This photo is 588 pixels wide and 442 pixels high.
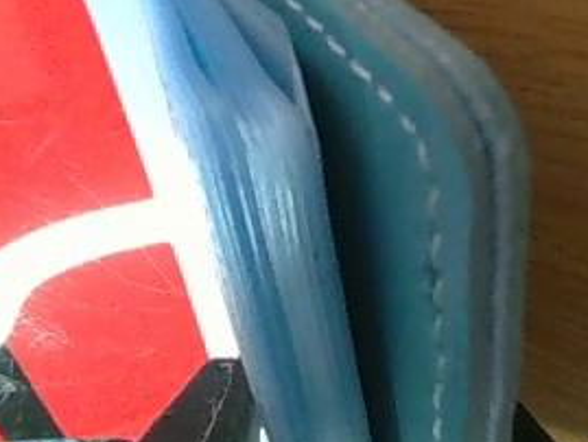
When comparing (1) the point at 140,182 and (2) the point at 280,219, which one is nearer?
(2) the point at 280,219

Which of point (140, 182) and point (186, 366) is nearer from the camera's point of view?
point (140, 182)

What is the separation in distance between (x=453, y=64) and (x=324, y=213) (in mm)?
16

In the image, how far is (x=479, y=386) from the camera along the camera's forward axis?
0.074 meters

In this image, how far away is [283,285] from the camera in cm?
7.2

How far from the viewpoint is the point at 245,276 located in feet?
0.241

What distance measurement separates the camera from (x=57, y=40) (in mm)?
95

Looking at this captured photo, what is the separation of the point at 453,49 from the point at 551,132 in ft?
0.034

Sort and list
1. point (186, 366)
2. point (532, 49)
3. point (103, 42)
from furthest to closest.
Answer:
point (186, 366) → point (103, 42) → point (532, 49)

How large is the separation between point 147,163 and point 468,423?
1.93 inches

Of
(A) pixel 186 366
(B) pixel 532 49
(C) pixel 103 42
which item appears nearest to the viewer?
(B) pixel 532 49

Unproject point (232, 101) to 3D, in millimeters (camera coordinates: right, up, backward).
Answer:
(-5, 9, -67)

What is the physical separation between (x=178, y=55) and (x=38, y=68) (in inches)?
1.31

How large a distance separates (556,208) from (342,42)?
2.3 cm

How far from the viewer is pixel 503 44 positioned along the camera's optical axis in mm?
64

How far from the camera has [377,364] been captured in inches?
3.02

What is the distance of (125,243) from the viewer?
11.3 cm

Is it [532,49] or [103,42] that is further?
[103,42]

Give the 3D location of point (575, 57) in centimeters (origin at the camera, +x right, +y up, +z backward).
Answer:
(2.0, 1.2, -6.0)

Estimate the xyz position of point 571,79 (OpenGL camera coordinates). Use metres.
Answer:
(0.020, 0.010, -0.062)

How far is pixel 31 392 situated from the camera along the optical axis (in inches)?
5.40

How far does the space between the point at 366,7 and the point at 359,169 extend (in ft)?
0.043

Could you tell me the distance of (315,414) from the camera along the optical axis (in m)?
0.079
